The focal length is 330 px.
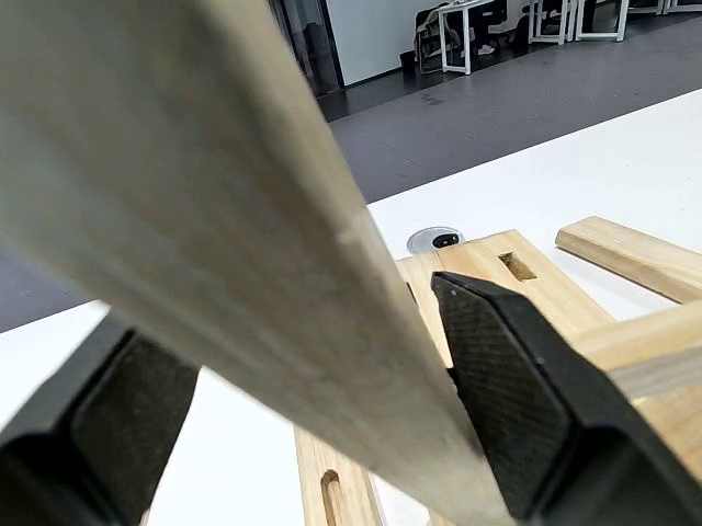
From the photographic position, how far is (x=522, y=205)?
1.196 feet

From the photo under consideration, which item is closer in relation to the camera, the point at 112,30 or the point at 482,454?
the point at 112,30

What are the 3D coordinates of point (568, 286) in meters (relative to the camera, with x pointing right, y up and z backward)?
(0.161, -0.010, -0.236)

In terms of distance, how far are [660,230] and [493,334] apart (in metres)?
0.333

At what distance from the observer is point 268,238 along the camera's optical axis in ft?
0.123

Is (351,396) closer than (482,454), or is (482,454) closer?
(351,396)

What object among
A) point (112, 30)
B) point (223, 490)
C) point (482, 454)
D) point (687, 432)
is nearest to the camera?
point (112, 30)

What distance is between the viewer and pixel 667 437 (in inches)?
6.39

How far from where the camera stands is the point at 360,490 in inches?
6.95

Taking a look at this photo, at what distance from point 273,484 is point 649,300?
0.932ft

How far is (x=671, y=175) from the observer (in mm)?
336

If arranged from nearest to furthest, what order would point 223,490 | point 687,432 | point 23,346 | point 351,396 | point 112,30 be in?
point 112,30 → point 351,396 → point 687,432 → point 223,490 → point 23,346

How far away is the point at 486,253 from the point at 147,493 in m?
0.278

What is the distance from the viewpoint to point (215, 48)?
3.1 centimetres

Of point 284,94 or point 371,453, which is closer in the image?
point 284,94

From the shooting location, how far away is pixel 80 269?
36 millimetres

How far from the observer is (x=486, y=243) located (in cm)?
29.5

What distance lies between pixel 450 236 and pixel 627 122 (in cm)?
33.0

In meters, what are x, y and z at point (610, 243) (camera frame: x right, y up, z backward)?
(0.210, 0.022, -0.261)

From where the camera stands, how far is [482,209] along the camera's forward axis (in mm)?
375

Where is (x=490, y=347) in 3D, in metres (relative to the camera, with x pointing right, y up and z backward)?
(0.030, -0.015, -0.067)

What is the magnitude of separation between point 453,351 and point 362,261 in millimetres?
56

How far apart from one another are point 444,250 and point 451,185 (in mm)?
171
